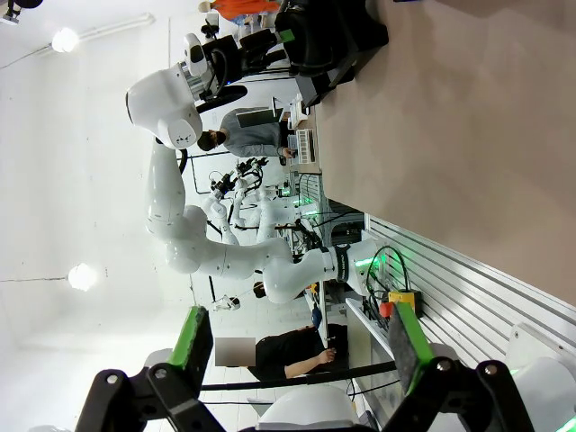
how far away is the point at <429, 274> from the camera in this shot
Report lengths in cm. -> Roughly 73.4 cm.
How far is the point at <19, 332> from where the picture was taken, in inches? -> About 148.5 in from the camera.
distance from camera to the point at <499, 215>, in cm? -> Maybe 30.0 cm.
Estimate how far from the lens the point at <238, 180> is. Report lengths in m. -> About 2.357 m from the camera.
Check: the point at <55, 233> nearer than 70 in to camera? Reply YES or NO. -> NO
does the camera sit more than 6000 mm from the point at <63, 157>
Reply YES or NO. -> NO
